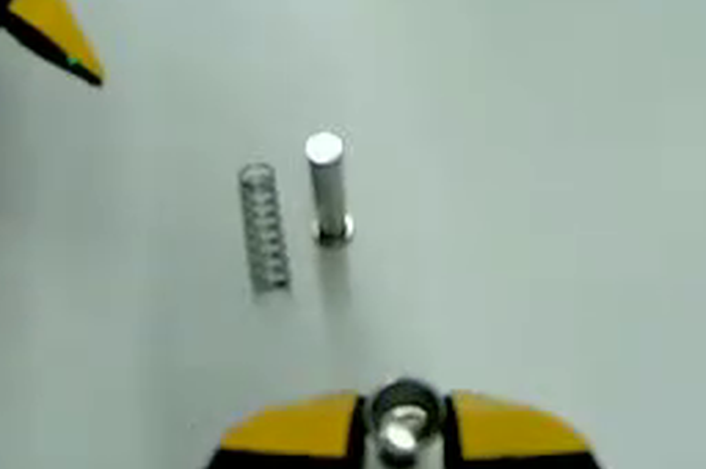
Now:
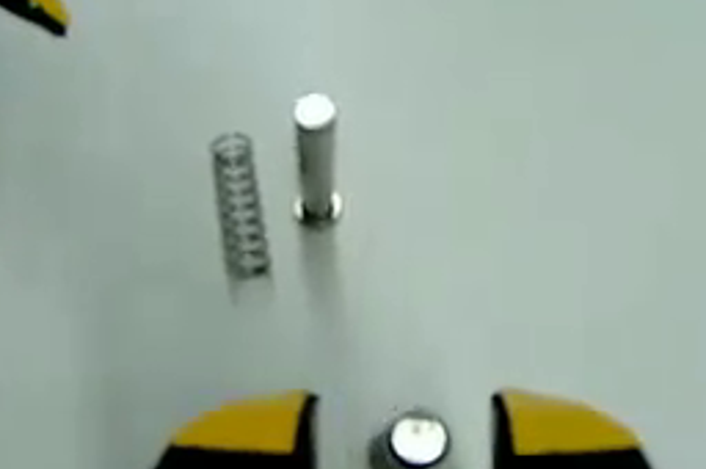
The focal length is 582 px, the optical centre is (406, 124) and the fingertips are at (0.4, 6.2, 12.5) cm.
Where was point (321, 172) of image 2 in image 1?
[333, 199]
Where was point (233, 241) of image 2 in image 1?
[257, 258]
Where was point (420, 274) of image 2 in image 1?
[425, 287]
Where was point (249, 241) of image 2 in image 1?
[272, 258]
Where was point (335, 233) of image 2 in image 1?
[348, 251]
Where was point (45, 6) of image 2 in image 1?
[83, 62]
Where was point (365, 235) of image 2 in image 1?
[376, 253]
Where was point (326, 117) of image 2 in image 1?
[335, 153]
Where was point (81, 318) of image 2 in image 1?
[125, 332]
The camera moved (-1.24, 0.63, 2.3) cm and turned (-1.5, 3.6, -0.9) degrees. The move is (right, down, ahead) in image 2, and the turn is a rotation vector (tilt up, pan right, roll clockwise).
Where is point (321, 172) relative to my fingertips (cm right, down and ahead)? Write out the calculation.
In image 1: (333, 199)
Lens distortion: small
With the camera's turn undone = (333, 199) rotated by (1.5, -3.6, 0.9) degrees = (295, 183)
Parallax in x = 295 - 321 = -26 px
Pixels from centre = 295 - 406 = -111 px
Depth = (focal length × move right - pixels from centre × move ahead) / parallax = (582 × (-1.24) - (-111) × 2.3) / (-26) = (-721.68 - (-255.3)) / (-26) = -466.38 / (-26) = 17.9 cm
Right of the camera = (x - centre x) × depth / focal length = (321 - 406) × 17.9 / 582 = -2.6 cm
Down from the camera = (y - centre y) × depth / focal length = (172 - 124) × 17.9 / 582 = 1.5 cm
Offset = (right, down, depth) - fingertips = (-2.6, 1.5, 17.9) - (0.4, 6.2, 12.5) = (-3.0, -4.7, 5.4) cm
Would the fingertips close on that exact spot? no
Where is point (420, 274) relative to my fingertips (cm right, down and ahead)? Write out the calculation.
In image 1: (425, 287)
Lens distortion: small
With the camera's turn undone = (425, 287) rotated by (1.5, -3.6, 0.9) degrees = (386, 271)
Parallax in x = 386 - 420 = -34 px
Pixels from centre = 386 - 406 = -20 px
Depth = (focal length × move right - pixels from centre × move ahead) / parallax = (582 × (-1.24) - (-20) × 2.3) / (-34) = (-721.68 - (-46)) / (-34) = -675.68 / (-34) = 19.9 cm
Right of the camera ≈ 0.5 cm
Down from the camera ≈ 5.3 cm
Offset = (right, down, depth) - fingertips = (0.5, 5.3, 19.9) - (0.4, 6.2, 12.5) = (0.1, -0.9, 7.4) cm
Would the fingertips close on that exact spot? no
